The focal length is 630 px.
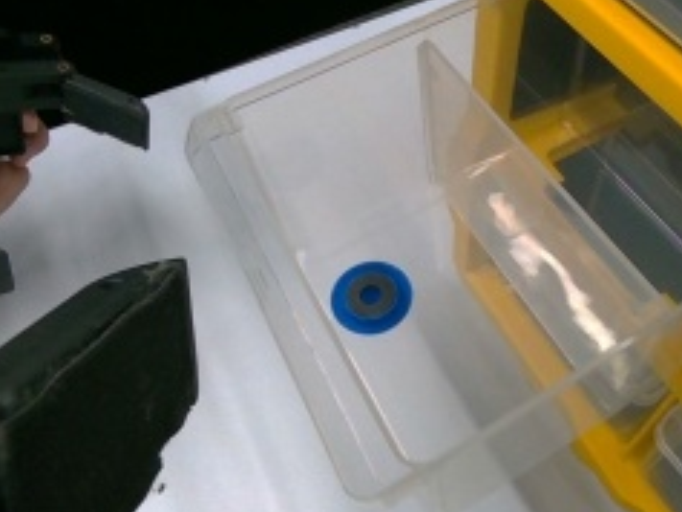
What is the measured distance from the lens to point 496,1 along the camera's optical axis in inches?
7.54

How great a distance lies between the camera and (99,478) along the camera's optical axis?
7.3 centimetres

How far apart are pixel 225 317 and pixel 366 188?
0.17m

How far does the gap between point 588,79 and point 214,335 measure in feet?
0.79

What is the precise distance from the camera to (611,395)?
0.534 ft

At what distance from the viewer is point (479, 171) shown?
0.20 metres

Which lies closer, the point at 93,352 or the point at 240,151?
the point at 93,352

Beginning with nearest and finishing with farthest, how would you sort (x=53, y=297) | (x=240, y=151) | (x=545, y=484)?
(x=240, y=151)
(x=545, y=484)
(x=53, y=297)

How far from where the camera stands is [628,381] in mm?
157

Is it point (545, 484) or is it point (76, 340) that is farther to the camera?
point (545, 484)

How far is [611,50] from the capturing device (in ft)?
0.52

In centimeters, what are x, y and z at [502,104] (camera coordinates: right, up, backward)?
(6.2, 5.8, -23.1)

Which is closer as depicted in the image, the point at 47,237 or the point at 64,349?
the point at 64,349

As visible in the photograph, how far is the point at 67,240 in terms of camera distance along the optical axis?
1.362 feet

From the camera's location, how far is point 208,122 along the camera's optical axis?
0.18m

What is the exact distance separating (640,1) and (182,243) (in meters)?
0.31

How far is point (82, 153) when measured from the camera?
45.4 cm

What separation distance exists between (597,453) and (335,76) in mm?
212

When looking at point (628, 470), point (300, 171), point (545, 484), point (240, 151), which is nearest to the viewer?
point (240, 151)

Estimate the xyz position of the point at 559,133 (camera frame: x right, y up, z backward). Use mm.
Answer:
(93, 52, -254)

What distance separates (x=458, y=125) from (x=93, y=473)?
15.0 centimetres

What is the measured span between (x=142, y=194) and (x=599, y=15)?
336mm

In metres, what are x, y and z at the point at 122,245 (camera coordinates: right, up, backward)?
(-0.132, 0.007, -0.408)
